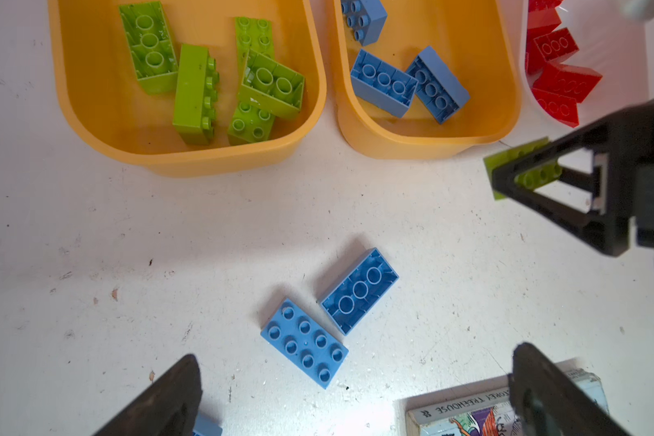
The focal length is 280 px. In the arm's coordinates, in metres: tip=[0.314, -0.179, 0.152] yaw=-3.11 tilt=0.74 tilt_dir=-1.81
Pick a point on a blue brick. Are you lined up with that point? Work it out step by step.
Blue brick: at (313, 350)
Spot straight below the gripper: (293, 326)
Offset right in the image ≈ 0.016 m
Offset up in the image ≈ -0.015 m
Image right, in the arm's axes = (cos(yaw), sin(yaw)) = (cos(-3.11), sin(-3.11)) = (-1.000, -0.032)
Image up, in the arm's axes = (-sin(yaw), cos(yaw)) = (0.032, -1.000)
Move = offset right × image right + offset up × image up = 0.016 × (-1.000, -0.032) + (-0.015) × (0.032, -1.000) = (-0.016, 0.014) m
New position = tip + move = (0.314, -0.179) + (-0.016, 0.014) = (0.298, -0.165) m
Length of the move = √((-0.016)² + 0.014²) = 0.021 m
Lined up (within 0.02 m)? 0.021 ≥ 0.02, so no
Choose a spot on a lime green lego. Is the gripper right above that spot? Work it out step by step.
Lime green lego: at (144, 19)
Spot straight below the gripper: (293, 326)
Offset right in the image ≈ -0.128 m
Offset up in the image ≈ 0.226 m
Image right, in the arm's axes = (cos(yaw), sin(yaw)) = (cos(-3.11), sin(-3.11)) = (-1.000, -0.032)
Image up, in the arm's axes = (-sin(yaw), cos(yaw)) = (0.032, -1.000)
Move = offset right × image right + offset up × image up = -0.128 × (-1.000, -0.032) + 0.226 × (0.032, -1.000) = (0.135, -0.222) m
New position = tip + move = (0.314, -0.179) + (0.135, -0.222) = (0.449, -0.401) m
Length of the move = √(0.135² + (-0.222)²) = 0.260 m
Lined up (within 0.02 m)? 0.260 ≥ 0.02, so no
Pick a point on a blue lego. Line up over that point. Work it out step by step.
Blue lego: at (441, 92)
Spot straight below the gripper: (293, 326)
Offset right in the image ≈ 0.144 m
Offset up in the image ≈ 0.207 m
Image right, in the arm's axes = (cos(yaw), sin(yaw)) = (cos(-3.11), sin(-3.11)) = (-1.000, -0.032)
Image up, in the arm's axes = (-sin(yaw), cos(yaw)) = (0.032, -1.000)
Move = offset right × image right + offset up × image up = 0.144 × (-1.000, -0.032) + 0.207 × (0.032, -1.000) = (-0.137, -0.212) m
New position = tip + move = (0.314, -0.179) + (-0.137, -0.212) = (0.177, -0.391) m
Length of the move = √((-0.137)² + (-0.212)²) = 0.252 m
Lined up before moving (within 0.02 m)? 0.252 ≥ 0.02, so no
